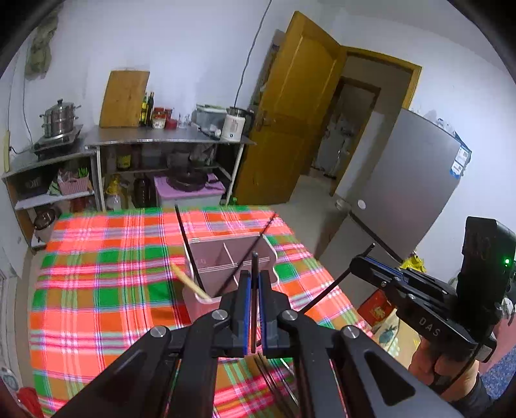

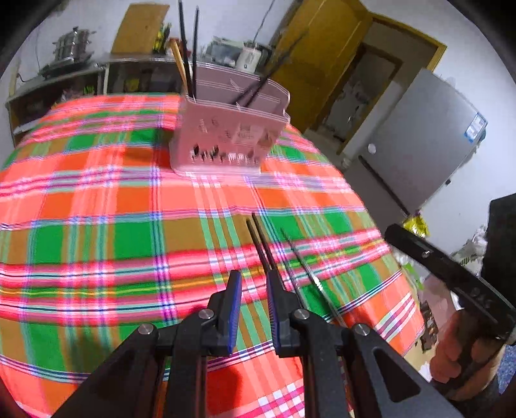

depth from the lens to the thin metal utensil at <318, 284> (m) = 0.23
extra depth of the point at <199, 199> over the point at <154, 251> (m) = 0.06
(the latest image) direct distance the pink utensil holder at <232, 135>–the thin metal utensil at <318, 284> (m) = 0.22
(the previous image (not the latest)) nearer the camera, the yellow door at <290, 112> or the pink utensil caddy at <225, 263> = pink utensil caddy
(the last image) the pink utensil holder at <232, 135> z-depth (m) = 0.24
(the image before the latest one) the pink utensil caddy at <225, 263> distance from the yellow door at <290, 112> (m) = 1.64
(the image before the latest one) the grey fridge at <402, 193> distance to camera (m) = 0.89
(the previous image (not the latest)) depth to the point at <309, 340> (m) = 0.06
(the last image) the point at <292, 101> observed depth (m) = 1.58
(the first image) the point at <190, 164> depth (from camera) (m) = 1.54
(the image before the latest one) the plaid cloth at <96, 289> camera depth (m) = 0.29
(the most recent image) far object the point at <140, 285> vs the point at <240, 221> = point at <240, 221>
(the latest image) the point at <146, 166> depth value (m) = 0.24
